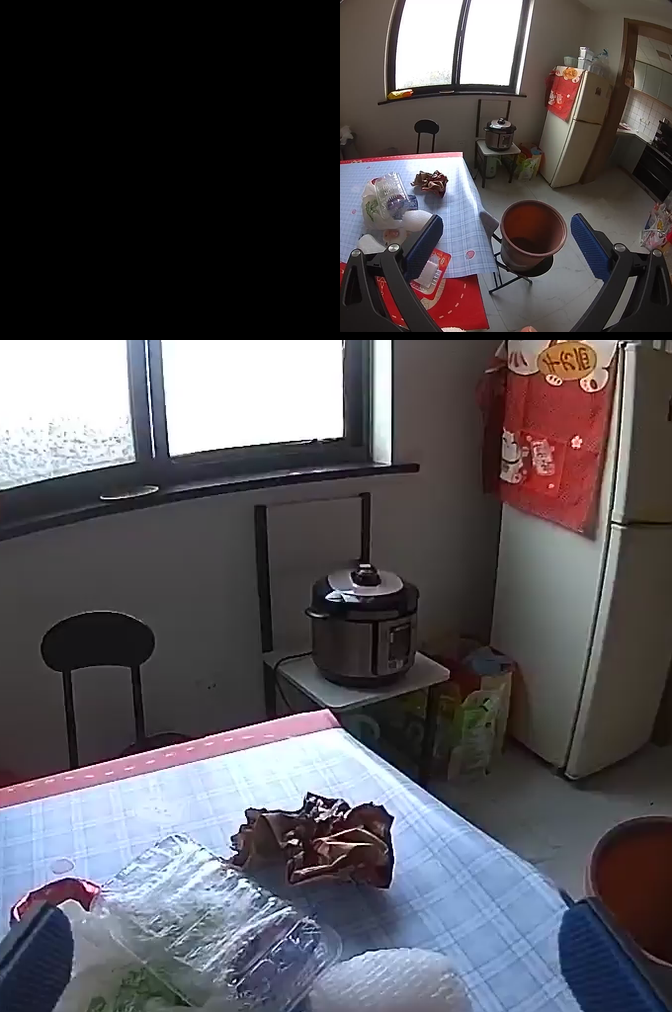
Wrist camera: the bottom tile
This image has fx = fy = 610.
teleop here, will the pressure cooker at (368,629) fit between the pads at 10 cm open? Format: JSON
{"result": false}
I'm wondering how far the bubble-wrap wad at (388,995) is from the crumpled brown wrapper at (318,842). Use centimeters. Format: JSON
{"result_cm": 19.2}
Estimate the distance that separates the fridge at (605,551) and the pressure cooker at (368,629). Use centimeters. Format: JSON
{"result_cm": 72.0}
